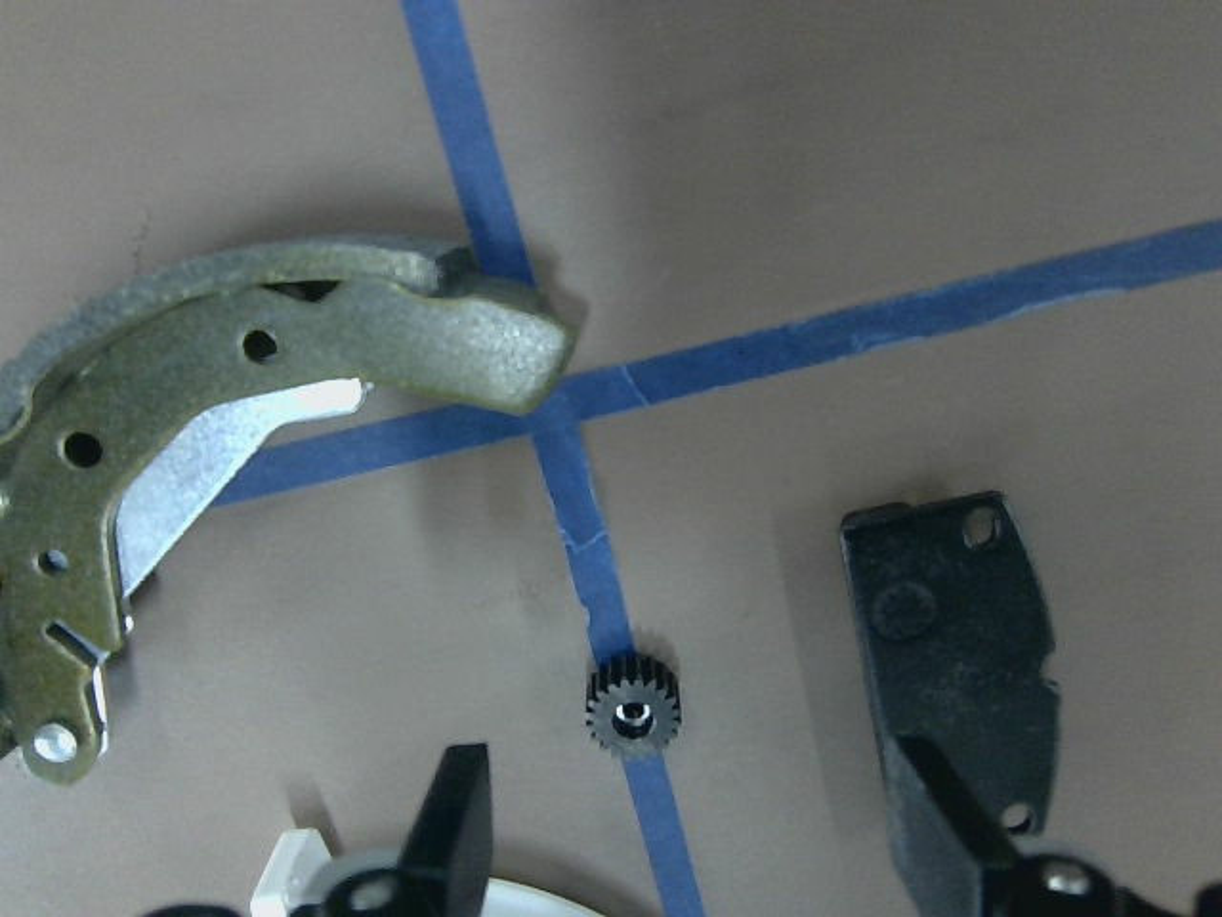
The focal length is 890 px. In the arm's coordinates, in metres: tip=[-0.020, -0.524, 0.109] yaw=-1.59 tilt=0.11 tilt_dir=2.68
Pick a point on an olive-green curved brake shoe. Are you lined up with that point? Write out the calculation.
Olive-green curved brake shoe: at (138, 405)
Going straight down, the gripper lands at: (680, 660)
Offset right in the image ≈ -0.100 m
Offset up in the image ≈ 0.068 m
Image right, in the arm's axes = (cos(yaw), sin(yaw)) = (cos(-1.59), sin(-1.59)) = (-0.019, -1.000)
Image up, in the arm's axes = (-sin(yaw), cos(yaw)) = (1.000, -0.019)
Move = offset right × image right + offset up × image up = -0.100 × (-0.019, -1.000) + 0.068 × (1.000, -0.019) = (0.070, 0.099) m
Target = tip + move = (-0.020, -0.524) + (0.070, 0.099) = (0.050, -0.425) m
Distance to move = √(0.070² + 0.099²) = 0.121 m
Lined up (within 0.02 m)? 0.121 ≥ 0.02, so no
